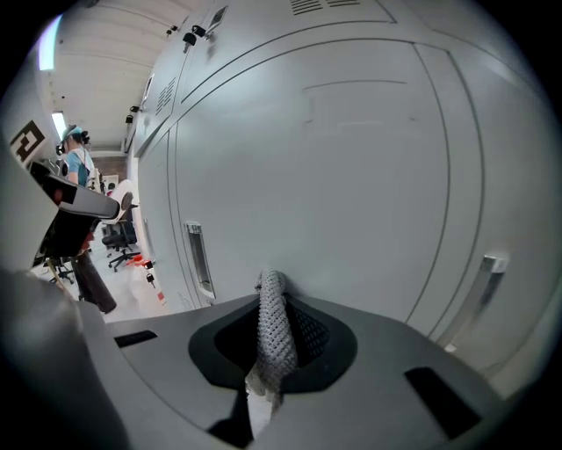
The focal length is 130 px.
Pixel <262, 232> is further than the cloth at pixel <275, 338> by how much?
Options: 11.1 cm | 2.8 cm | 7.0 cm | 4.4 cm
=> 4.4 cm
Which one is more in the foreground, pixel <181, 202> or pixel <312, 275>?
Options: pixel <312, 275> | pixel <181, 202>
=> pixel <312, 275>
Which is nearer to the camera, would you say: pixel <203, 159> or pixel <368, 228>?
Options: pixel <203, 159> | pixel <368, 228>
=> pixel <368, 228>
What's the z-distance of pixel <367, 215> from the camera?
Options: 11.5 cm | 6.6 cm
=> 6.6 cm
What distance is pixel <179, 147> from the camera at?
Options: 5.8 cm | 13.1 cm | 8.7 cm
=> 13.1 cm
